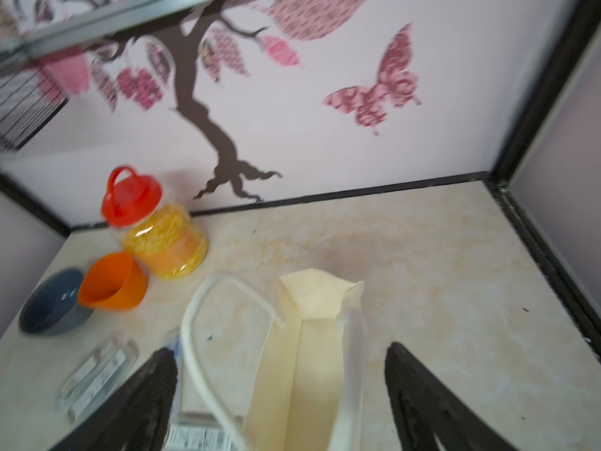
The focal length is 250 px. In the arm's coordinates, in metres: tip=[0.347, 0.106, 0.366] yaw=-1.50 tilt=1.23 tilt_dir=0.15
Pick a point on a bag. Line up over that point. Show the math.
Bag: pixel (303, 371)
Going straight down, the gripper lands at: (340, 442)
Error right in the picture ≈ -0.045 m
Error up in the picture ≈ 0.081 m
Picture right, in the arm's axes = (cos(yaw), sin(yaw)) = (cos(-1.50), sin(-1.50)) = (0.071, -0.997)
Picture up, in the arm's axes = (-sin(yaw), cos(yaw)) = (0.997, 0.071)
Move = error right × picture right + error up × picture up = -0.045 × (0.071, -0.997) + 0.081 × (0.997, 0.071) = (0.078, 0.051) m
Target = tip + move = (0.347, 0.106) + (0.078, 0.051) = (0.425, 0.157) m
Distance to move = √(0.078² + 0.051²) = 0.093 m
Lined up before the move (within 0.02 m)? 0.093 ≥ 0.02, so no
